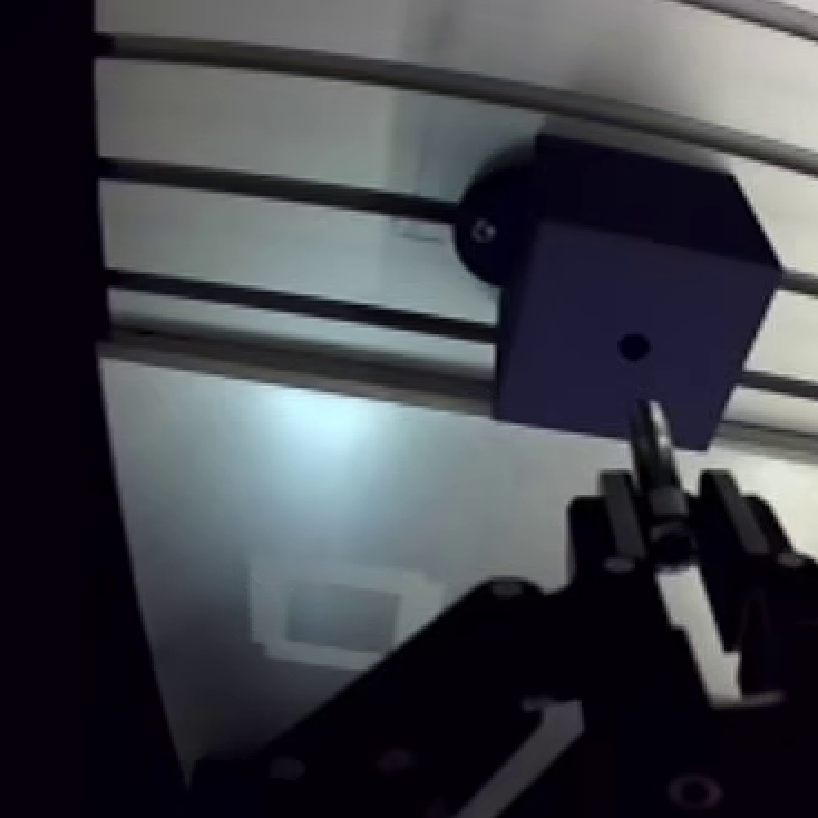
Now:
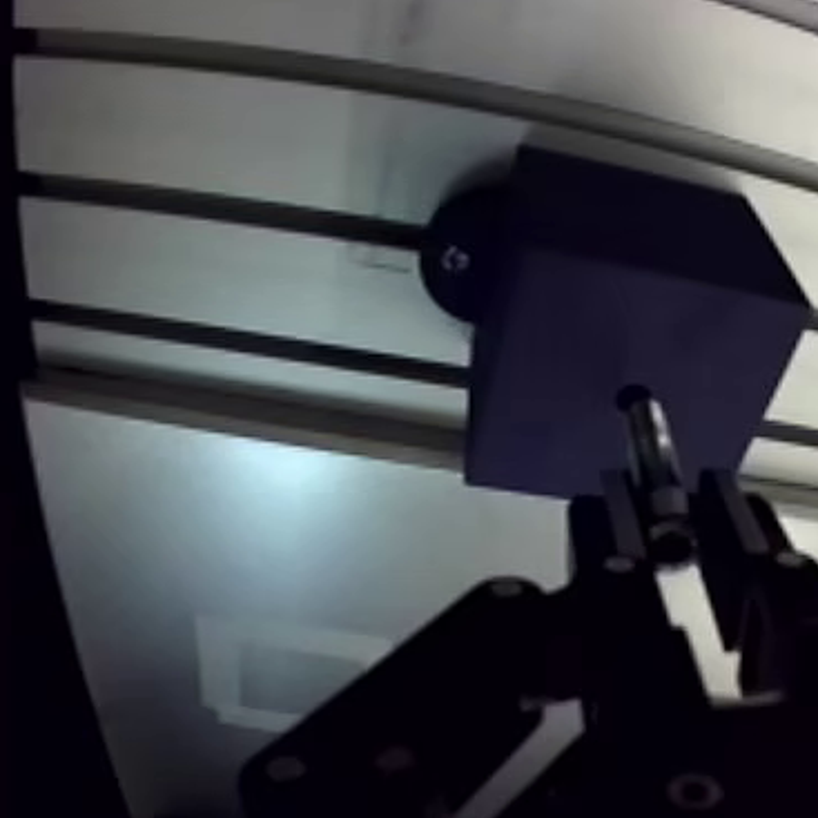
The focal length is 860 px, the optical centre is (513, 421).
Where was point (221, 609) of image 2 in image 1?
[273, 548]
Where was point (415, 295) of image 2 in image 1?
[450, 262]
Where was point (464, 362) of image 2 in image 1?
[492, 321]
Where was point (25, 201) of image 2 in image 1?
[104, 183]
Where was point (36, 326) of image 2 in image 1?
[111, 293]
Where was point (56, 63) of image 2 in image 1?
[132, 64]
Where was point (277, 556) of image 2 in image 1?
[325, 496]
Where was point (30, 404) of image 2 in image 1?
[104, 361]
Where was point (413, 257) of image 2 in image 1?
[447, 230]
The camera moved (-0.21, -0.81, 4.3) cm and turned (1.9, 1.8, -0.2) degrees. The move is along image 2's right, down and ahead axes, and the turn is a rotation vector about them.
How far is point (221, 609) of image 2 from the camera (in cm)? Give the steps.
In image 1: (273, 548)
Lens distortion: too large to triangulate
Estimated depth ≈ 35.6 cm
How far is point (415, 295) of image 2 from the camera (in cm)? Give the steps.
In image 1: (450, 262)
Lens distortion: small
Without the rotation = (450, 262) rotated by (-1.9, -1.8, 0.2) degrees = (424, 291)
Parallax in x = 424 - 415 = 9 px, too small to triangulate
Estimated depth ≈ 27.8 cm
